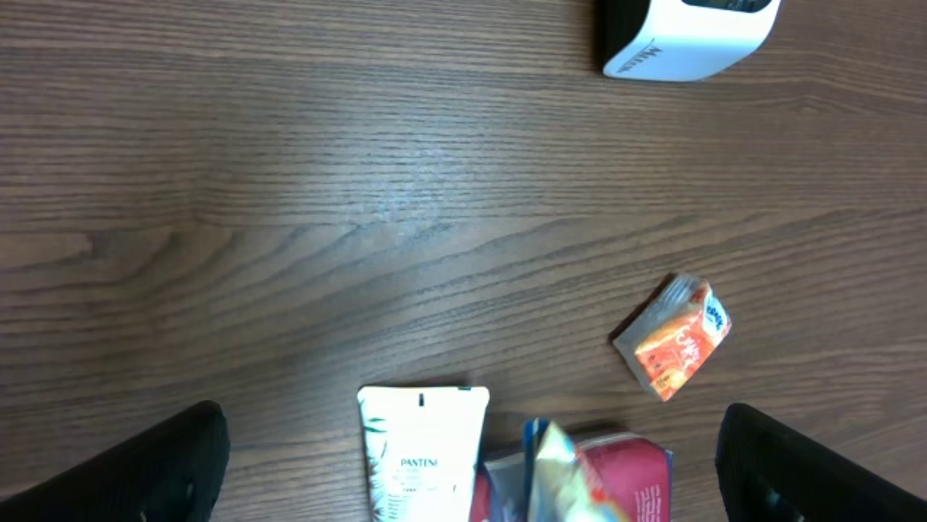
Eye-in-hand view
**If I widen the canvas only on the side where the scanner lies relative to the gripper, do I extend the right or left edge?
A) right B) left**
A

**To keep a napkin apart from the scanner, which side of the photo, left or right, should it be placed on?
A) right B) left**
B

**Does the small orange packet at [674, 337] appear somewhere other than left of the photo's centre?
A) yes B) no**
A

